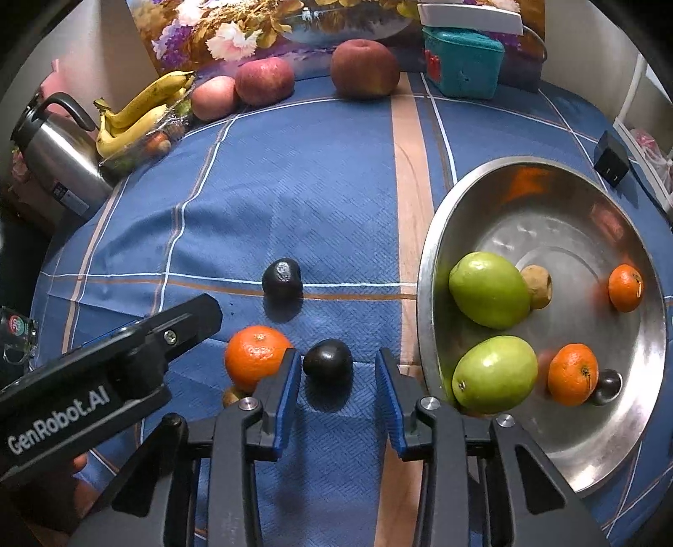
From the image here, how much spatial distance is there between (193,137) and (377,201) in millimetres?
288

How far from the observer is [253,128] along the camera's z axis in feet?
0.791

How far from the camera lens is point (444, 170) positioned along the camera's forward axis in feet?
0.560

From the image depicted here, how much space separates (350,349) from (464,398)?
70 millimetres

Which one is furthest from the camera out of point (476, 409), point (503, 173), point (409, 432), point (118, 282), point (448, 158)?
point (118, 282)

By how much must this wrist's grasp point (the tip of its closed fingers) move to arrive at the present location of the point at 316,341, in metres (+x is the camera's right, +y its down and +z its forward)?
(-0.012, -0.006, 0.023)

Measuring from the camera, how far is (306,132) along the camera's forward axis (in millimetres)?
217

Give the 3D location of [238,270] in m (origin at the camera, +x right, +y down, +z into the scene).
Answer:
(-0.071, -0.014, 0.179)

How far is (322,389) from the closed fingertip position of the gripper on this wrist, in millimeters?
26

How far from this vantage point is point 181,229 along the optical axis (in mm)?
208

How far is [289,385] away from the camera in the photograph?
90mm

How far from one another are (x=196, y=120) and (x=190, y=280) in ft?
0.917

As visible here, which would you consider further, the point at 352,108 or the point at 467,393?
the point at 352,108

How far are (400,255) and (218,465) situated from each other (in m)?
0.144

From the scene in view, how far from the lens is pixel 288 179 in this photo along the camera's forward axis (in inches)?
7.69

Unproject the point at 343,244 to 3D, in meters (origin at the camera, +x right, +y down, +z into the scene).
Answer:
(0.005, -0.029, 0.167)

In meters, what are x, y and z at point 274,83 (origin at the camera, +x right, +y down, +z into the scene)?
(-0.073, -0.245, 0.230)

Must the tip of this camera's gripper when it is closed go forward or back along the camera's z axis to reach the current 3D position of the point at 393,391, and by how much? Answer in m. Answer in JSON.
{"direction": "back", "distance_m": 0.045}

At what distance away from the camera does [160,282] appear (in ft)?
0.633

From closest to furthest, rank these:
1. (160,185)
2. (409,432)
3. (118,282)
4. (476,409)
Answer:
1. (409,432)
2. (476,409)
3. (118,282)
4. (160,185)

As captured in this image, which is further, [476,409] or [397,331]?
[397,331]

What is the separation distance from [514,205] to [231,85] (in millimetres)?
356

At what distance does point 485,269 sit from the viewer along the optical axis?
0.114 metres

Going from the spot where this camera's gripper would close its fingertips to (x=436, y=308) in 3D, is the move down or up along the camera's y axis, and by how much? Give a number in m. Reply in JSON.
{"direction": "up", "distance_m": 0.027}

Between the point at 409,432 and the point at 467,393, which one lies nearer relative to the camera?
the point at 409,432

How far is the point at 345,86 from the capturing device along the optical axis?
0.212m

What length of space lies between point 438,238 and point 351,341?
76 mm
